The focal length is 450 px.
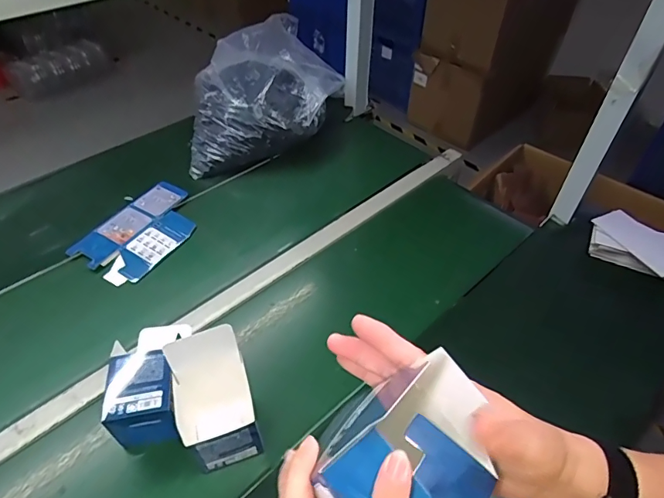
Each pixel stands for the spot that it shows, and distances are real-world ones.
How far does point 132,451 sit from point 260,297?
30.3cm

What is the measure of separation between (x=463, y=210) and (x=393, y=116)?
1.41 metres

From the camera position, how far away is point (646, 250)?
2.605 feet

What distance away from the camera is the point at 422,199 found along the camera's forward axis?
2.879ft

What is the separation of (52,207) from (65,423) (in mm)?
462

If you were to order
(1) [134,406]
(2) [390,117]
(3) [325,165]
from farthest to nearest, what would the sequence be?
(2) [390,117]
(3) [325,165]
(1) [134,406]

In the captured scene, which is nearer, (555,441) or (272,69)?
(555,441)

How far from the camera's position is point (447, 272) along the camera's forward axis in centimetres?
89.6

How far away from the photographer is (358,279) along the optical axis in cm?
87.9

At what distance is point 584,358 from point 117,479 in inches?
38.51

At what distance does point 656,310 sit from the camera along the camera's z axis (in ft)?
3.09

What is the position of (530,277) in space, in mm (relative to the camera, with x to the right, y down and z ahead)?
(429, 61, 964)

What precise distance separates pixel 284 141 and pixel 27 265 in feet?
1.74

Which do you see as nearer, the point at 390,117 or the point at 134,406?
the point at 134,406

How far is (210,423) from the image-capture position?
58.3cm

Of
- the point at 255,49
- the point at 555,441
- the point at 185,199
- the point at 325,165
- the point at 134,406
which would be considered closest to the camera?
the point at 555,441

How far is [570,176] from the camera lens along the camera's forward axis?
90.1cm

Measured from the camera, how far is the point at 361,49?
3.344 feet

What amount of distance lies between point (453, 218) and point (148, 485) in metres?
0.68

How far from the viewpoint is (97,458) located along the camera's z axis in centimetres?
58.4

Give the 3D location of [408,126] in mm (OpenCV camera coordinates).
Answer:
(375, -599, 2184)

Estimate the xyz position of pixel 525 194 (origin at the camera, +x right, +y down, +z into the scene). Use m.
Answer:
(0.592, -0.167, 1.367)

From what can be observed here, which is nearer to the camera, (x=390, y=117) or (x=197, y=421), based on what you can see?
(x=197, y=421)
